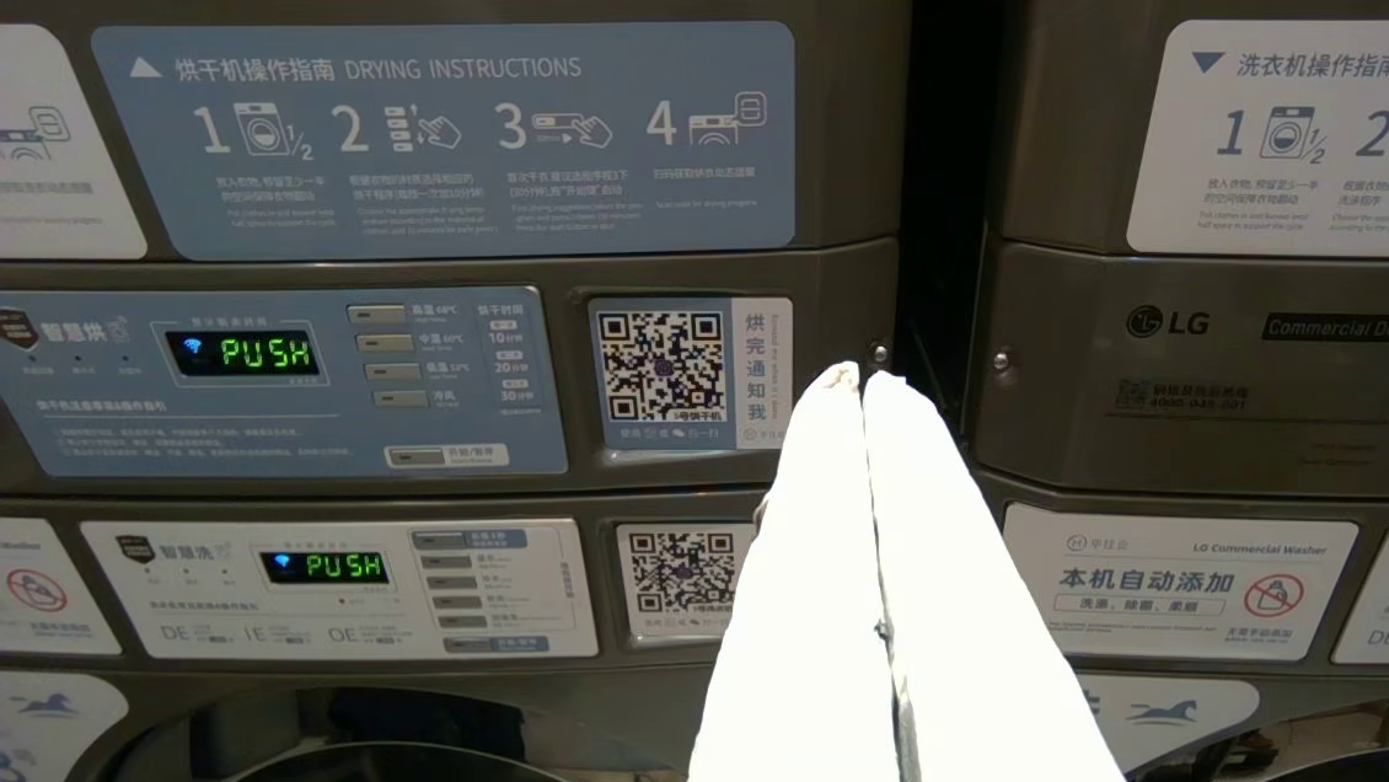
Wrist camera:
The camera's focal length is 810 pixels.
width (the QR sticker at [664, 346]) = 6.3 cm
